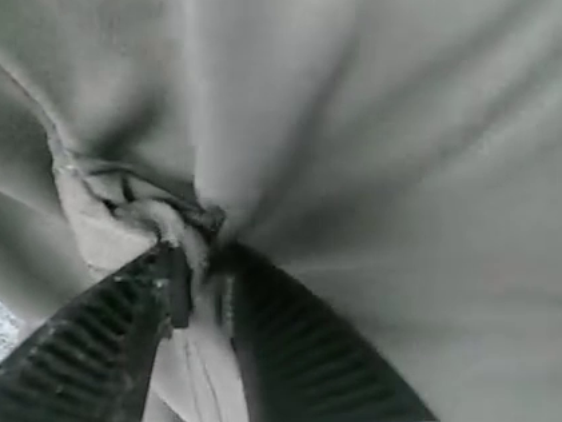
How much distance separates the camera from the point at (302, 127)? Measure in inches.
5 in
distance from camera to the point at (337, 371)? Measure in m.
0.10 m
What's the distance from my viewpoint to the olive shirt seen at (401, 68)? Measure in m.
0.11 m
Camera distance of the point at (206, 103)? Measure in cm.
11 cm
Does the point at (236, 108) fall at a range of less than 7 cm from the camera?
No
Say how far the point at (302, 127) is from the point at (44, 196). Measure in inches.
2 in
